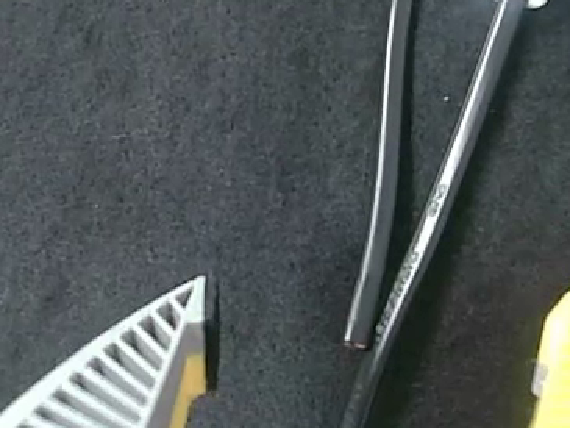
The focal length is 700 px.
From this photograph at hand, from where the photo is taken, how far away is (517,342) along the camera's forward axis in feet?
0.432

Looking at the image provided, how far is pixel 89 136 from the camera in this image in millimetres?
162

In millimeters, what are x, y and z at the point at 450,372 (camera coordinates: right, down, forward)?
(31, 30, 134)

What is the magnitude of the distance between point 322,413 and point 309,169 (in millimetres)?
49

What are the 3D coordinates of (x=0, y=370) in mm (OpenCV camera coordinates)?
(-65, 36, 161)

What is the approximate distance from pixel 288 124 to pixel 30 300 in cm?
7.2

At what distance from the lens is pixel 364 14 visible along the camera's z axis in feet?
0.484

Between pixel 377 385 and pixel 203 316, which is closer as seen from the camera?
pixel 203 316

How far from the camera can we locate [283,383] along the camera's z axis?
0.468 ft

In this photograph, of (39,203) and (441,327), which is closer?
(441,327)

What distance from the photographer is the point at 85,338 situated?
0.156 m

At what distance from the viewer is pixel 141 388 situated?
0.323 ft

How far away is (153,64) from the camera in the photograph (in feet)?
0.525

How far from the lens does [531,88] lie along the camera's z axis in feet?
0.447

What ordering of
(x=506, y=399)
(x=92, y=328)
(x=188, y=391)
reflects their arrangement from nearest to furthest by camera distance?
1. (x=188, y=391)
2. (x=506, y=399)
3. (x=92, y=328)

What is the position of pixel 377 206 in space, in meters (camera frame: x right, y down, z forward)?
(0.018, -0.001, 0.139)

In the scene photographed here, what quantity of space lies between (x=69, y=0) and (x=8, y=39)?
0.74 inches

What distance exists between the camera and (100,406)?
0.094 meters

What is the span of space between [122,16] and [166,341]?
8.7cm

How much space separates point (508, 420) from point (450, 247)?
33 mm

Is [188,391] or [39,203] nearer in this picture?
[188,391]

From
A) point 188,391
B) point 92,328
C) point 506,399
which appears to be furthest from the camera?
point 92,328
